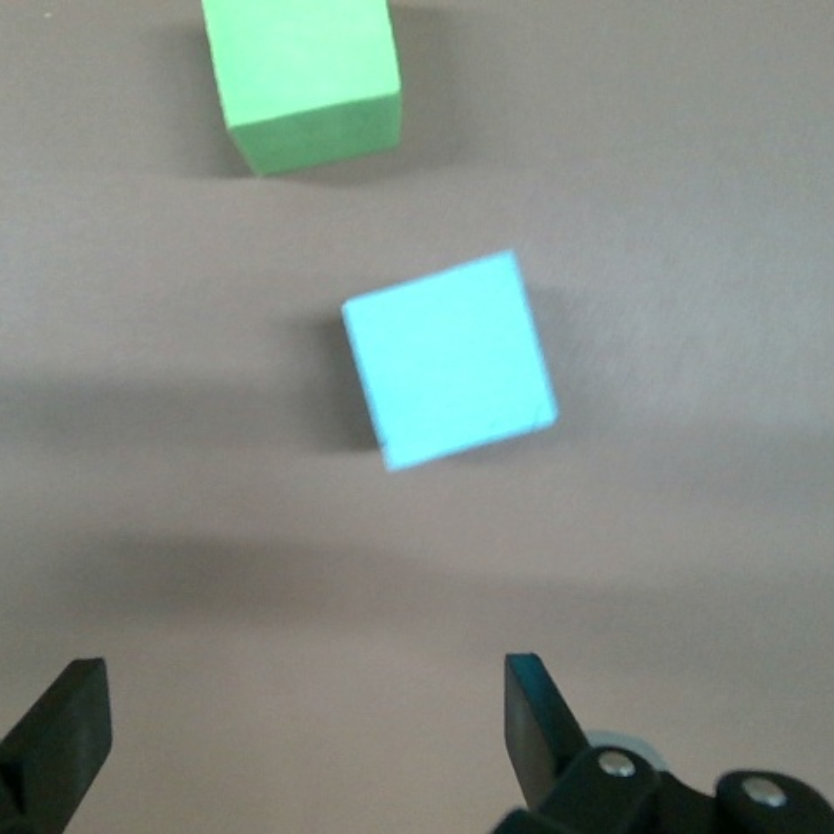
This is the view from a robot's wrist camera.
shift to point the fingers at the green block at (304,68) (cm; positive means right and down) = -0.4, -16.4
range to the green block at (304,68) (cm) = 21.1
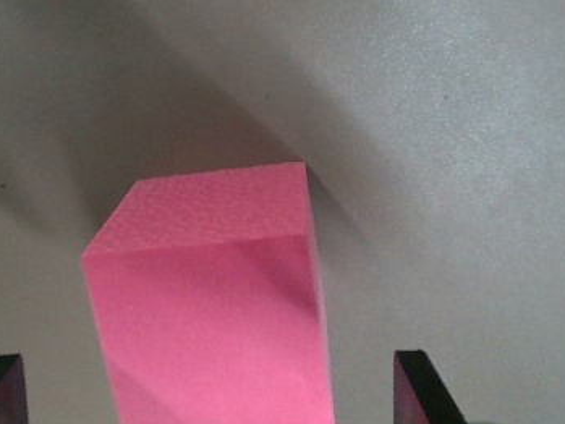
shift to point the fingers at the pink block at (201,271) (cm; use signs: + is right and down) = -0.2, -2.7
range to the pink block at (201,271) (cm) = 15.1
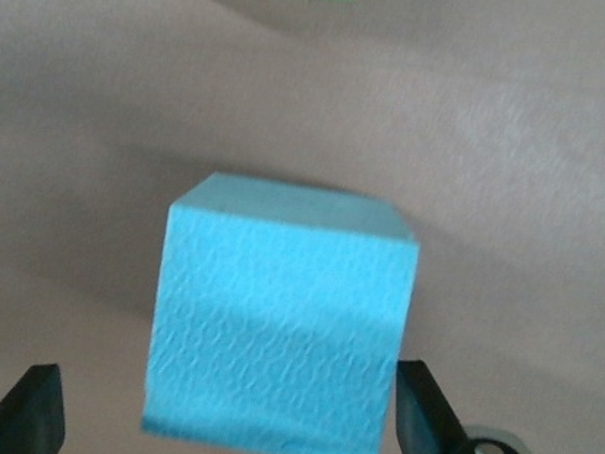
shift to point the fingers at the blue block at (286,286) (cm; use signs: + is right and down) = 1.5, -3.5
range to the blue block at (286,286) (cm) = 13.1
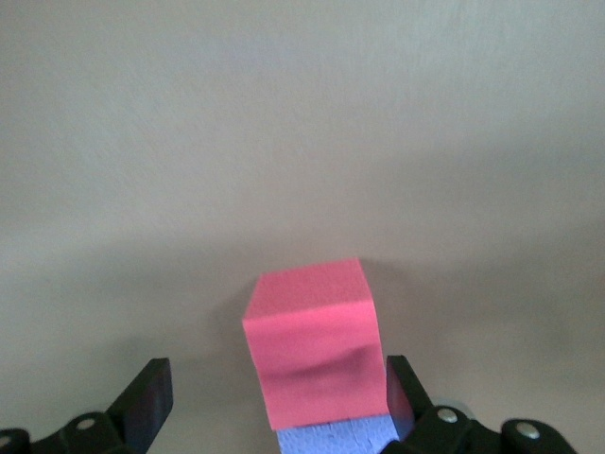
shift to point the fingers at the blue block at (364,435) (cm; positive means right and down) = 3.9, 3.8
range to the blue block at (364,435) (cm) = 17.1
